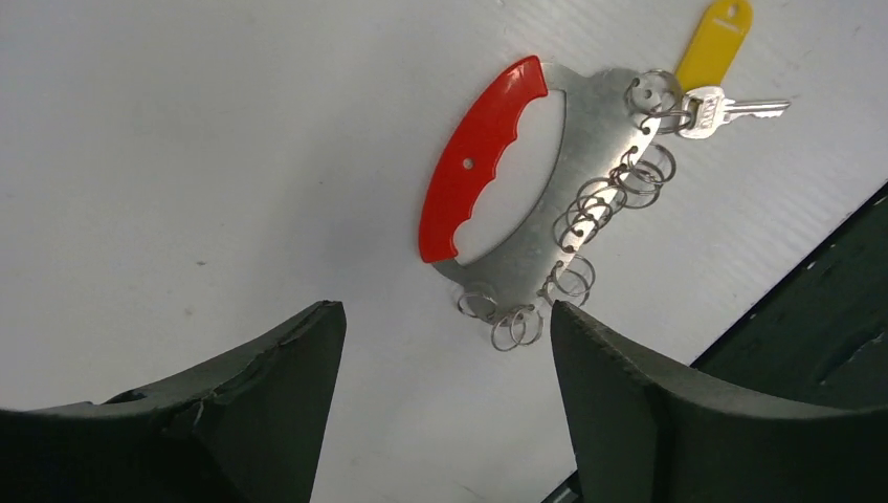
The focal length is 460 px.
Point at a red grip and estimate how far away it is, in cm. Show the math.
Position in the image: (485, 133)
Edge pixels: (421, 254), (533, 55)
Apparent size = √((533 - 421)² + (254 - 55)²) = 228 px
Real size ≈ 11.7 cm
Depth = focal length · real size / apparent size = 460 · 11.7 / 228 = 23.6 cm
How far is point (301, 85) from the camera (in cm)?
23.1
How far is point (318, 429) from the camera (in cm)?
12.7
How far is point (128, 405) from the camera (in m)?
0.065
